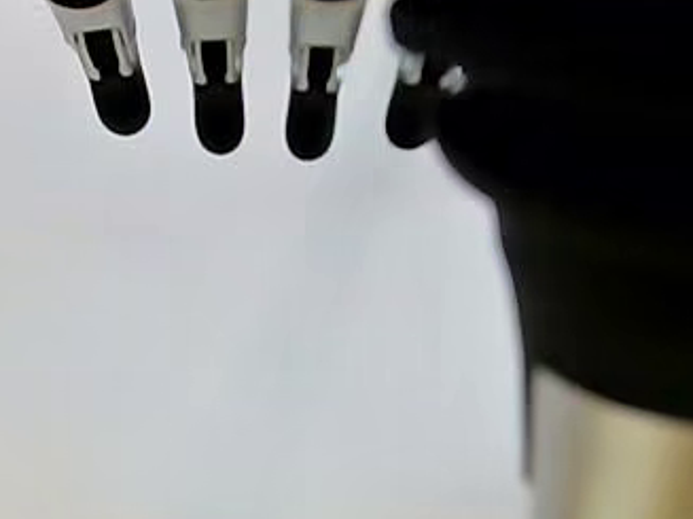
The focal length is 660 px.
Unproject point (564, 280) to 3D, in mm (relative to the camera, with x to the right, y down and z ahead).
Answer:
(21, 2, 64)

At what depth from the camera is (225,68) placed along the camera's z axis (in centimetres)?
16.9

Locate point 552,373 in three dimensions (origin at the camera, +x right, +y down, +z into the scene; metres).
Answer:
(0.022, 0.012, 0.072)

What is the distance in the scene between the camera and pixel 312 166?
0.39m

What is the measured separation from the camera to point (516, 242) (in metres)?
0.07

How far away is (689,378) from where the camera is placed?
0.07m

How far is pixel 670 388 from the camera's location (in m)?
0.07

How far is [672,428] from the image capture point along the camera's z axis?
0.07 m

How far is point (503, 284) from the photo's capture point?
1.284 feet

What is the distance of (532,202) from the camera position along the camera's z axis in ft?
0.20

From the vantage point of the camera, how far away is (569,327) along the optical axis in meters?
0.07

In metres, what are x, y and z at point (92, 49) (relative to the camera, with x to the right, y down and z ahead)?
(-0.060, -0.049, 0.152)

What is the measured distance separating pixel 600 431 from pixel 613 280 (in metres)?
0.02
